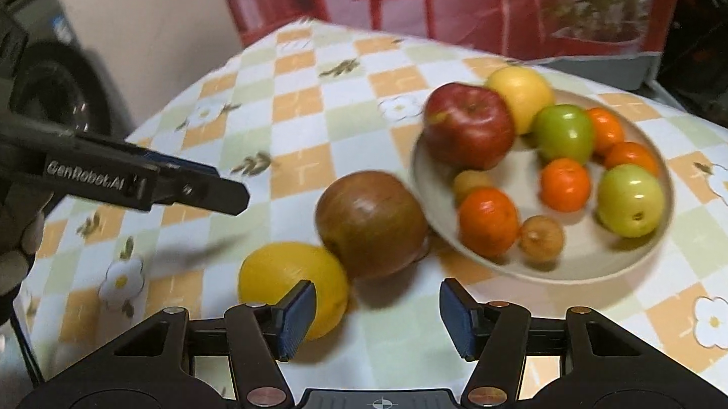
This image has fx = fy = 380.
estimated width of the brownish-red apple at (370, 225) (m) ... 0.055
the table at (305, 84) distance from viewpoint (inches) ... 16.2
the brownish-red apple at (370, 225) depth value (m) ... 0.192
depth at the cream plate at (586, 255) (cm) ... 20.8
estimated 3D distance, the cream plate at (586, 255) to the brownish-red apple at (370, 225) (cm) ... 13.7
